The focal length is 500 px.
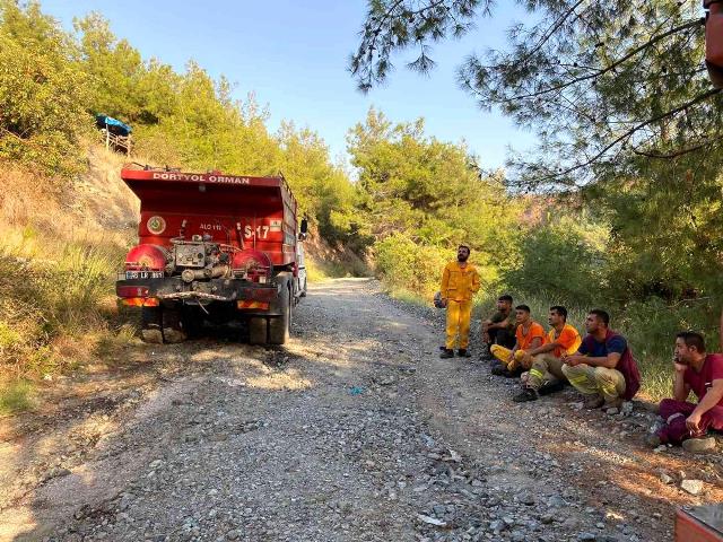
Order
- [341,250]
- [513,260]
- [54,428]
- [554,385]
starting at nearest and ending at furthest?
[54,428]
[554,385]
[513,260]
[341,250]

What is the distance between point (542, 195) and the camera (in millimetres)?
5590

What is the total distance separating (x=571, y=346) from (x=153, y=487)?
14.0 feet

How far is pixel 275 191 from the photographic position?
272 inches

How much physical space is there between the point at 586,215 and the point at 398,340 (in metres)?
3.71

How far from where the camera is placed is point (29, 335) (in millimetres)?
5363

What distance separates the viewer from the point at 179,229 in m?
7.29

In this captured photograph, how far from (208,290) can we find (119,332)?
5.20 feet

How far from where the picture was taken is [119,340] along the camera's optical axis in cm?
663

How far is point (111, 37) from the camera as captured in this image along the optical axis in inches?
888

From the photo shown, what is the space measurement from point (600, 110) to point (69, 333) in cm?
646

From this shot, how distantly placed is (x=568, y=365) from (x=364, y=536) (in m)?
3.09

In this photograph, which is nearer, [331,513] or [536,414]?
[331,513]

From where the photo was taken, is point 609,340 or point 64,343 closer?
point 609,340

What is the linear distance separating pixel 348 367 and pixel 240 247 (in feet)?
8.17

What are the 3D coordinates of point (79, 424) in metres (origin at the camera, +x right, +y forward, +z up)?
(-2.35, 4.18, -1.28)

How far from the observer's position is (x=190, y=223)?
24.0 ft

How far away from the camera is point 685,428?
3697mm

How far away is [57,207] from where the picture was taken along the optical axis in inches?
471

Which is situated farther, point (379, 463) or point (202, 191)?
point (202, 191)

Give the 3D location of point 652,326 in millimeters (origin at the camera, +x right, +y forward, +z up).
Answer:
(4021, 6938, -773)

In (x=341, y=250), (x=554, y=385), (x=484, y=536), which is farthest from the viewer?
(x=341, y=250)

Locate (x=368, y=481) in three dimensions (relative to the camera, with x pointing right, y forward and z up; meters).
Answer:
(0.05, 3.26, -1.37)
